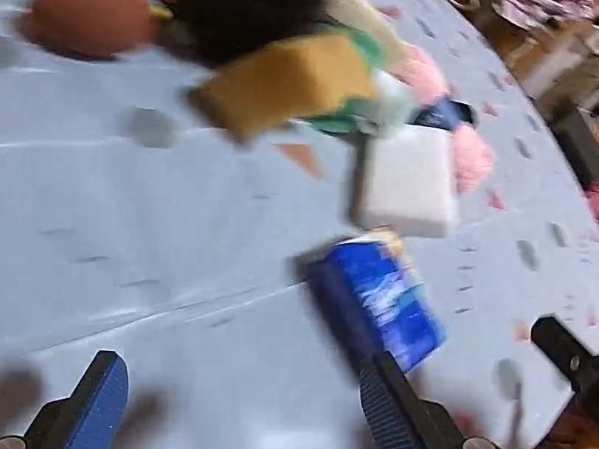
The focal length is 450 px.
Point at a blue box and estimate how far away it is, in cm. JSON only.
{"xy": [376, 305], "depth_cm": 21.9}
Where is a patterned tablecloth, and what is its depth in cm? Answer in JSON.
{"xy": [33, 180], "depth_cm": 19.2}
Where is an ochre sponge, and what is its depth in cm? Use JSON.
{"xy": [291, 84], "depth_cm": 23.3}
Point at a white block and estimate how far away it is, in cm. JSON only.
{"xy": [406, 187], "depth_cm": 28.2}
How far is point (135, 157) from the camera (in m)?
0.227
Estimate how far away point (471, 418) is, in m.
0.250
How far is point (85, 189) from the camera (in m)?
0.204
